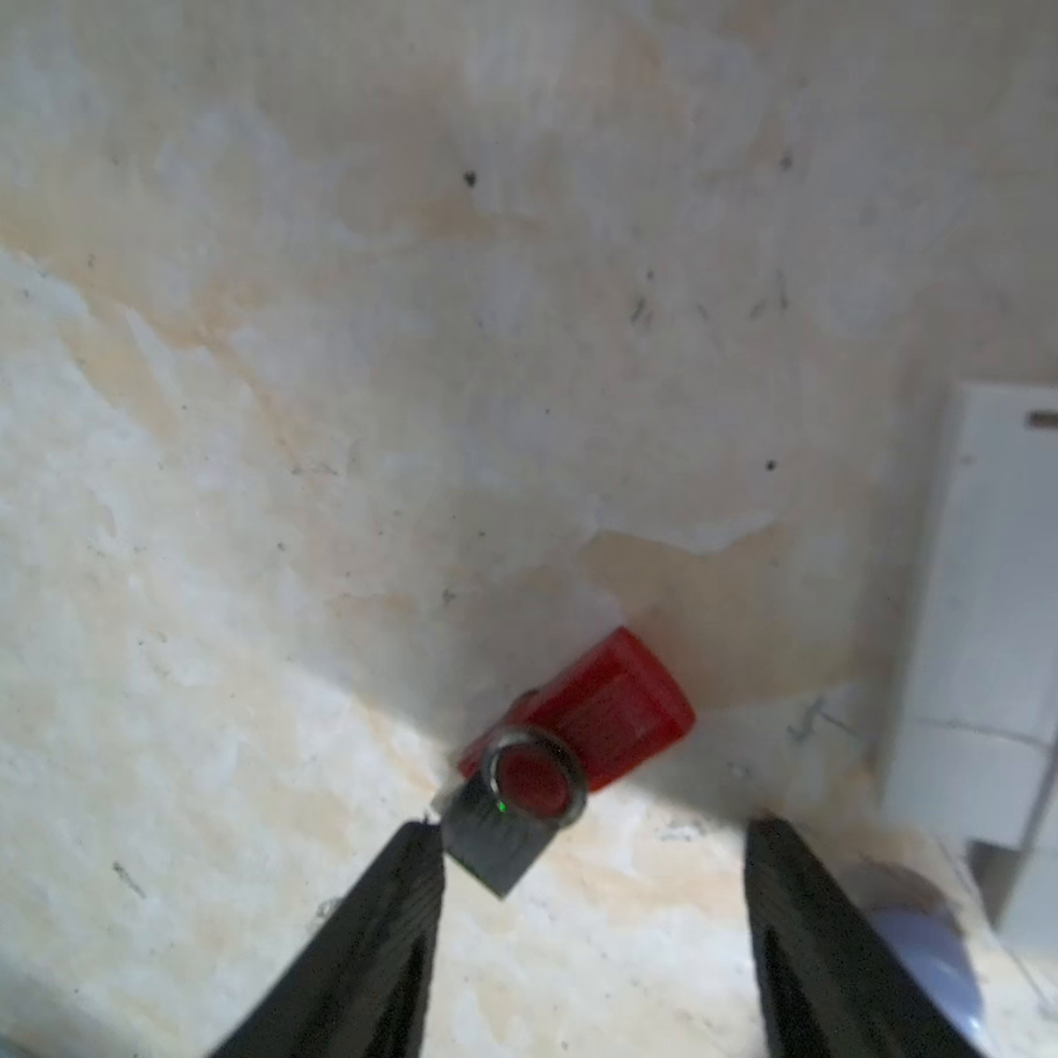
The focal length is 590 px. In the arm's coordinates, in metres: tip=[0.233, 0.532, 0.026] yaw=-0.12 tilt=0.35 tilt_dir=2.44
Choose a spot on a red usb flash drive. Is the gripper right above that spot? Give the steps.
Red usb flash drive: at (585, 725)
Spot straight below the gripper: (587, 814)
Error right in the image: about 0.001 m
Error up in the image: about 0.020 m
Image right, in the arm's axes = (cos(yaw), sin(yaw)) = (cos(-0.12), sin(-0.12)) = (0.993, -0.120)
Image up, in the arm's axes = (-sin(yaw), cos(yaw)) = (0.120, 0.993)
Move = error right * image right + error up * image up = 0.001 * (0.993, -0.120) + 0.020 * (0.120, 0.993) = (0.003, 0.020) m
Goal = tip + move = (0.233, 0.532) + (0.003, 0.020) = (0.236, 0.552) m
Distance to move = sqrt(0.003^2 + 0.020^2) = 0.02022 m
Lined up (within 0.02 m)? 0.02022 >= 0.02, so no
